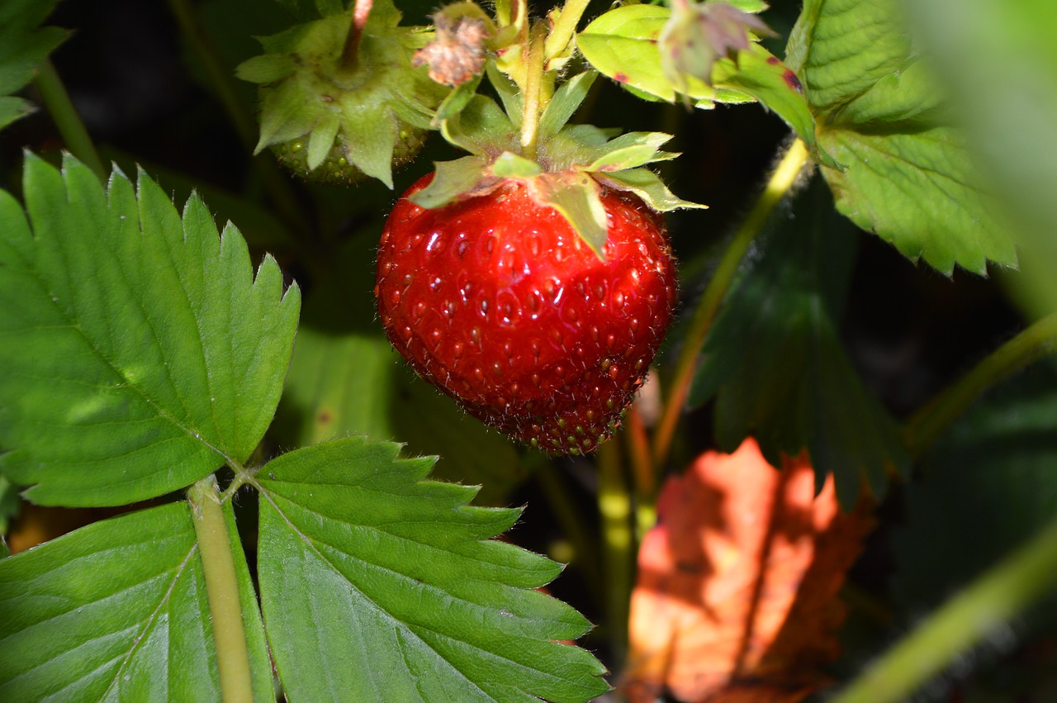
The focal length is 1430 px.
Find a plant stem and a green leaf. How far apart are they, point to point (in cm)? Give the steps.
Plant stem: at (720, 288), depth ≈ 16.1 cm
Green leaf: at (798, 358), depth ≈ 17.8 cm
Gap in the image plane ≈ 1.4 cm
Depth gap = 17.8 - 16.1 = 1.7 cm
Total distance = √(gap in the image plane² + depth gap²) = √(1.4² + 1.7²) = 2.2 cm
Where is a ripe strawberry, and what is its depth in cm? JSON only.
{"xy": [527, 309], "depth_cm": 12.7}
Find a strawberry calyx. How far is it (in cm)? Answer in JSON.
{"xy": [552, 162], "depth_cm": 12.8}
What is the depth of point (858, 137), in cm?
14.6
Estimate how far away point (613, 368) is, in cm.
13.2
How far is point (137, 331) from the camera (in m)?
0.132
